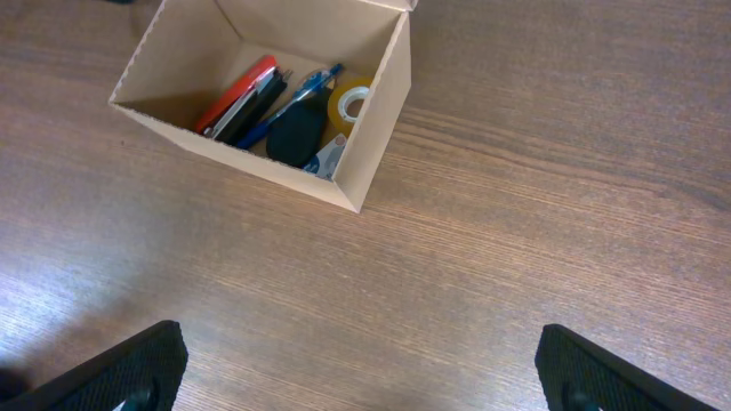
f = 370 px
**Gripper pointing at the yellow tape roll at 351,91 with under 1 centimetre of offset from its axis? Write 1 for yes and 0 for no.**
0

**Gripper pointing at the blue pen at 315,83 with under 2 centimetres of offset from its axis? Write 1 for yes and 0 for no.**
0

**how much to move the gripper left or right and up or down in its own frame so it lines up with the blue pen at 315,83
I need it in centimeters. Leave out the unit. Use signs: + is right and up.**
[-4.7, 2.9]

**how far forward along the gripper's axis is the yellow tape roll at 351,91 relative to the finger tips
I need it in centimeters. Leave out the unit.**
28.1

